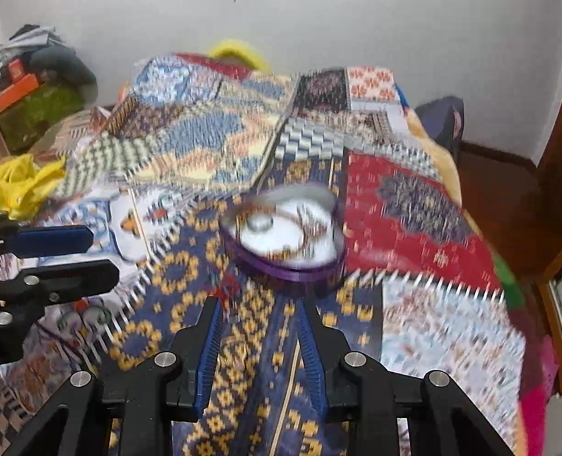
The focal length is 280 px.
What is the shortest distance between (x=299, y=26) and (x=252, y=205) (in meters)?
1.300

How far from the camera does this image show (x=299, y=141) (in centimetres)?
35.7

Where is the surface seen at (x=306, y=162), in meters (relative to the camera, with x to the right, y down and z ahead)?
(0.030, -0.076, 0.322)

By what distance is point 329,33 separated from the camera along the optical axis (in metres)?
1.122

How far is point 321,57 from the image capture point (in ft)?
4.017

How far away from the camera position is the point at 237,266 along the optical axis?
218 millimetres

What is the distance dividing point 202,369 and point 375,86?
74.5cm

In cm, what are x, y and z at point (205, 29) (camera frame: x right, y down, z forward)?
(-35.5, -101.0, 113.9)

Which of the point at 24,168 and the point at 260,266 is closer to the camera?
the point at 260,266

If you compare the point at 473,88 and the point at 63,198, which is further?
the point at 473,88

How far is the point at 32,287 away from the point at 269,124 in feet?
1.187

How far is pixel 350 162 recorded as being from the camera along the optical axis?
1.037ft

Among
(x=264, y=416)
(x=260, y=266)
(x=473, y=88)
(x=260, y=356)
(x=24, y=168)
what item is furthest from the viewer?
(x=473, y=88)

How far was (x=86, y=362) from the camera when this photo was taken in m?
0.145

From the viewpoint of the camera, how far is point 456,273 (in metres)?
0.203

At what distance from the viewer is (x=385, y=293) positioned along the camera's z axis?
0.615 ft

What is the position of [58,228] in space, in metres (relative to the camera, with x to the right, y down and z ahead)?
(-0.134, -0.001, 0.132)

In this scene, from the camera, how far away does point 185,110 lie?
523 mm

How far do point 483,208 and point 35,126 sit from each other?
2.417 metres

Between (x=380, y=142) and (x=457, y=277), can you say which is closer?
(x=457, y=277)

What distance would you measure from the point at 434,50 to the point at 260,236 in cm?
150.6

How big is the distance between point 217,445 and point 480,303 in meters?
0.214

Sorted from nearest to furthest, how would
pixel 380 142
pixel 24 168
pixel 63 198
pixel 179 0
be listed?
pixel 63 198 → pixel 380 142 → pixel 24 168 → pixel 179 0
